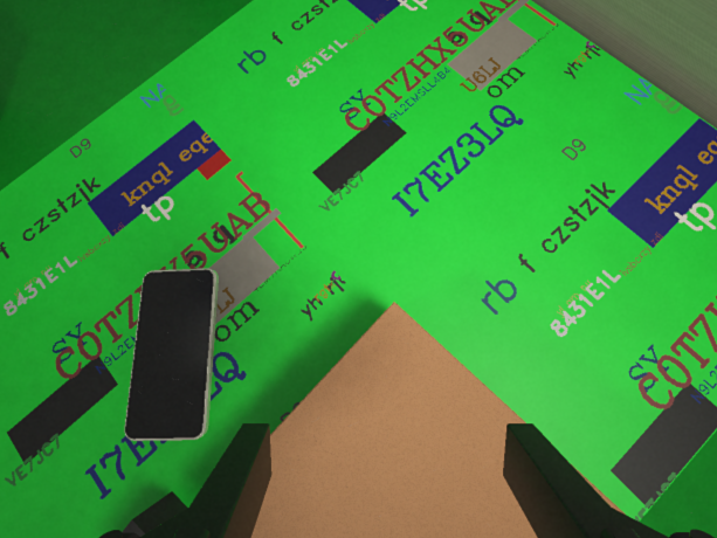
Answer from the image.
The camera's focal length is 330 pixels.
How far from the camera would you say the box seen at (x=394, y=454) is in centimeters?
=> 24
Tell me the distance from the viewpoint to the phone seen at (x=173, y=356). Answer in centimeters.
=> 32
What's the distance from my viewpoint to the spot at (x=649, y=280) in centimeters?
=> 32
Which one is deeper in the image, the spot at (x=413, y=268) or the spot at (x=373, y=28)?
=> spot at (x=373, y=28)
Camera distance of the spot at (x=57, y=359) in centimeters?
=> 34
i need the depth for the spot at (x=215, y=454)
Answer in centimeters.
=> 31
What's the distance to the spot at (x=566, y=131) from the camera position in centimeters?
=> 36
